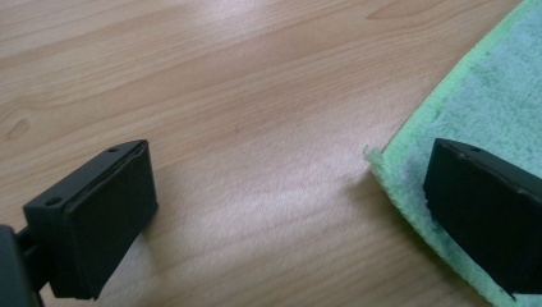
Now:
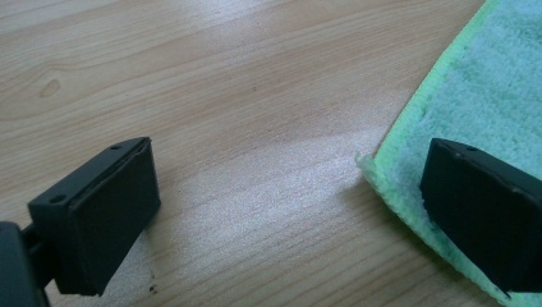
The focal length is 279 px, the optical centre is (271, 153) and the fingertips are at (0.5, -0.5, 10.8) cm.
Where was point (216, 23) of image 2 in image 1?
[199, 55]
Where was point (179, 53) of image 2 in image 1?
[159, 89]
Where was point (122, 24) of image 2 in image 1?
[100, 56]
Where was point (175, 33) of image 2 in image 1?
[156, 67]
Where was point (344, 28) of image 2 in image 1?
[336, 60]
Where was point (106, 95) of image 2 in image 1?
[78, 137]
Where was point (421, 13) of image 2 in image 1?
[419, 42]
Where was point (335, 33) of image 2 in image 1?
[326, 66]
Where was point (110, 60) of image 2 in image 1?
[84, 97]
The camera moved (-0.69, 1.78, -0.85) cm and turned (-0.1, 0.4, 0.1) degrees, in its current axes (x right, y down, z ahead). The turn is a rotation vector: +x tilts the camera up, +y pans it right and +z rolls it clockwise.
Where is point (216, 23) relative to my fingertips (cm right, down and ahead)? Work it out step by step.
In image 1: (199, 55)
Lens distortion: small
With the camera's turn undone = (199, 55) rotated by (0.1, -0.4, -0.1) degrees = (197, 54)
Parallax in y = 54 - 23 = 31 px
Pixels from centre = 54 - 153 = -99 px
Depth = (focal length · move down - pixels from centre · move ahead) / parallax = (279 · 1.78 - (-99) · (-0.85)) / 31 = (496.62 - 84.15) / 31 = 412.47 / 31 = 13.3 cm
Right of the camera = (x - centre x) · depth / focal length = (216 - 271) · 13.3 / 279 = -2.6 cm
Down from the camera = (y - centre y) · depth / focal length = (23 - 153) · 13.3 / 279 = -6.2 cm
Offset = (right, down, depth) - fingertips = (-2.6, -6.2, 13.3) - (0.5, -0.5, 10.8) = (-3.1, -5.7, 2.5) cm
Would closing now pinch that exact spot? no
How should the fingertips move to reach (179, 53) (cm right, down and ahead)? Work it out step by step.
In image 1: (159, 89)
Lens distortion: small
With the camera's turn undone = (159, 89) rotated by (0.1, -0.4, -0.1) degrees = (157, 89)
Parallax in y = 89 - 53 = 36 px
Pixels from centre = 89 - 153 = -64 px
Depth = (focal length · move down - pixels from centre · move ahead) / parallax = (279 · 1.78 - (-64) · (-0.85)) / 36 = (496.62 - 54.4) / 36 = 442.22 / 36 = 12.3 cm
Right of the camera = (x - centre x) · depth / focal length = (179 - 271) · 12.3 / 279 = -4.1 cm
Down from the camera = (y - centre y) · depth / focal length = (53 - 153) · 12.3 / 279 = -4.4 cm
Offset = (right, down, depth) - fingertips = (-4.1, -4.4, 12.3) - (0.5, -0.5, 10.8) = (-4.6, -3.9, 1.5) cm
Would closing now pinch that exact spot? no
